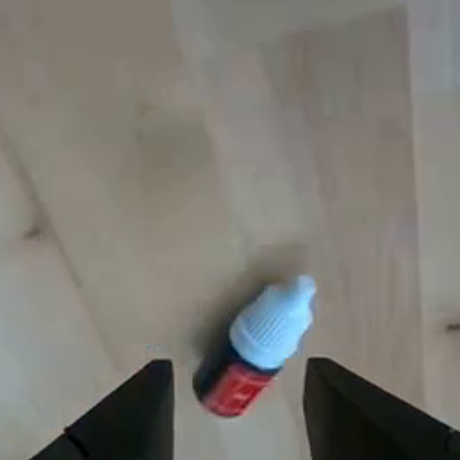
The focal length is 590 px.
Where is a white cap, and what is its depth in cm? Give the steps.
Pixel: (273, 321)
Opposite edges: (243, 357), (315, 285)
Apparent size = √((315 - 243)² + (357 - 285)²) = 102 px
True size ≈ 2.6 cm
Distance from the camera = focal length × true size / apparent size = 590 × 2.6 / 102 = 15.0 cm
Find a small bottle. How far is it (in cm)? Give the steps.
Pixel: (238, 371)
Opposite edges: (234, 322), (283, 363)
Apparent size = √((283 - 234)² + (363 - 322)²) = 64 px
True size ≈ 1.7 cm
Distance from the camera = focal length × true size / apparent size = 590 × 1.7 / 64 = 15.7 cm
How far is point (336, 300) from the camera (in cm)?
16.3
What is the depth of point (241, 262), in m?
0.155
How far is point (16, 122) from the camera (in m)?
0.130
